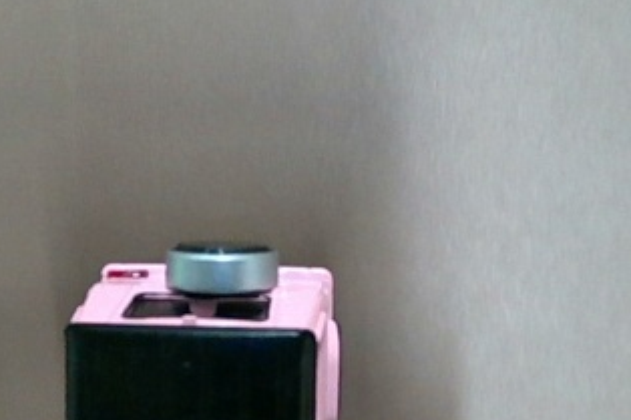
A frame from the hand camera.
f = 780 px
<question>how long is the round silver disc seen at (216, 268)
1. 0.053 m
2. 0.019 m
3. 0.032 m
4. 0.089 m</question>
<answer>2.</answer>
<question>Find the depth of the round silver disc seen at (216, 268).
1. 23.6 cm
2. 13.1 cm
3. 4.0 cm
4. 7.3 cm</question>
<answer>2.</answer>
